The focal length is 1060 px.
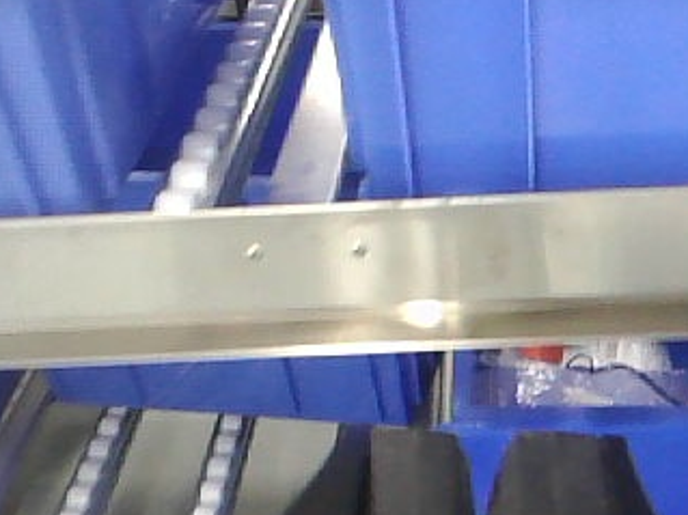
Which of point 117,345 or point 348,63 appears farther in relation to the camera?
point 117,345

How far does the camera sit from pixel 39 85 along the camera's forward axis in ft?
1.913

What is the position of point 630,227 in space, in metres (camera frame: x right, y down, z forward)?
(0.152, -0.016, 0.554)

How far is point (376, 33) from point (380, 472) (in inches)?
17.59

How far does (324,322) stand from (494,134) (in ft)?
0.472

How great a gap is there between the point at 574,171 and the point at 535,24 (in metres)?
0.091

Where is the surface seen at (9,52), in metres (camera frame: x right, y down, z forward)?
(-0.171, -0.106, 0.577)

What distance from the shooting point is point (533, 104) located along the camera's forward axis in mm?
551

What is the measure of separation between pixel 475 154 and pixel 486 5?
0.286ft

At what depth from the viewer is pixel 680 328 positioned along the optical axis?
22.97 inches

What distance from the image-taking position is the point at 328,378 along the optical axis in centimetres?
107.7

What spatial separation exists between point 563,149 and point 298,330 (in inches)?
7.11

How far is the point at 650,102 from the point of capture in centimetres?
53.9

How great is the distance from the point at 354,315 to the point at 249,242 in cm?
7.4

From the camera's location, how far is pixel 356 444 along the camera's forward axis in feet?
0.378

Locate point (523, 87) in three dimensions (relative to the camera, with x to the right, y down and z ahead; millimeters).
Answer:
(92, -88, 545)

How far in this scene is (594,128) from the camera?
55.4 cm

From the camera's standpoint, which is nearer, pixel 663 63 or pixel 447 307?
pixel 663 63

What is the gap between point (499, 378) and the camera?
1.063m

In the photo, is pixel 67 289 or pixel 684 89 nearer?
pixel 684 89

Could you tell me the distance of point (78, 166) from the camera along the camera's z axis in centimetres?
61.3
